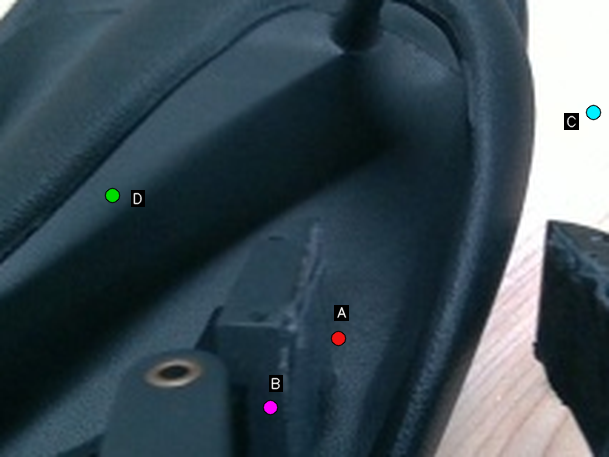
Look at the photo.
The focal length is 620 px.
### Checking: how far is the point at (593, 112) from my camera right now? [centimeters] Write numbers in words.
Seventeen centimetres

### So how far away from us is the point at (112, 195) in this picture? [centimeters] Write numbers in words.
Thirteen centimetres

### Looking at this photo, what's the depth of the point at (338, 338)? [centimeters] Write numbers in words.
Twelve centimetres

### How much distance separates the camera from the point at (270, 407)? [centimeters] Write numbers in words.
Seven centimetres

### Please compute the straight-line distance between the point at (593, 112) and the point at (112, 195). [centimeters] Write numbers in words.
Thirteen centimetres

